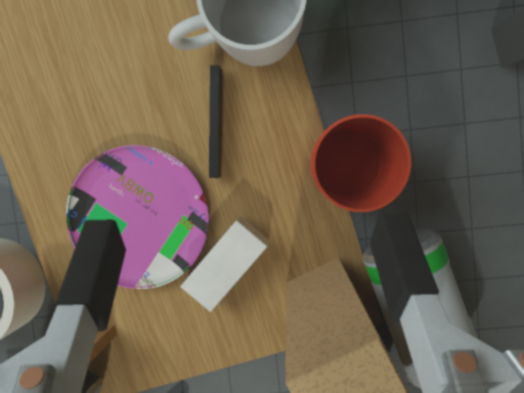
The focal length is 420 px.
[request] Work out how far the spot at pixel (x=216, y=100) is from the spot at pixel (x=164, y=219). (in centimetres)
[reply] 12.2
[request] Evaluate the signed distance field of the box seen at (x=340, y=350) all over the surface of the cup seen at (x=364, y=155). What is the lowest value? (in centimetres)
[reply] 5.3
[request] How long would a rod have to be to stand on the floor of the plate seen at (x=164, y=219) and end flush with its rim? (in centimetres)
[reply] 0.7
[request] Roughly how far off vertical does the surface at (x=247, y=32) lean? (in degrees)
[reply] 90
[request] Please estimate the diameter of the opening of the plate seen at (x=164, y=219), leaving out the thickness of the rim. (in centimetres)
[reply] 13.3
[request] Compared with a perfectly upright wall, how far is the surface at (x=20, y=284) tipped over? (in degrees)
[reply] 0
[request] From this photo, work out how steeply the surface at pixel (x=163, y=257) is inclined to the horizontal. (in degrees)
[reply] 0
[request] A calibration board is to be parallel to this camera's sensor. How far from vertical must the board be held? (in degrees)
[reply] 84
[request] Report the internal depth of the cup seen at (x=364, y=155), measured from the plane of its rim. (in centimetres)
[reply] 7.8
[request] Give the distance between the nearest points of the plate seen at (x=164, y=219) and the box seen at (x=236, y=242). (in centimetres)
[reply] 0.5
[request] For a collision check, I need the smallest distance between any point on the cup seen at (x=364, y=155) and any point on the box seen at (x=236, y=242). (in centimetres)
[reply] 6.7
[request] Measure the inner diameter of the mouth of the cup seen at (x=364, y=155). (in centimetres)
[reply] 6.6
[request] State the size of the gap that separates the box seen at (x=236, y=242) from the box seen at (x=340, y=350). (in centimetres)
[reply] 3.9
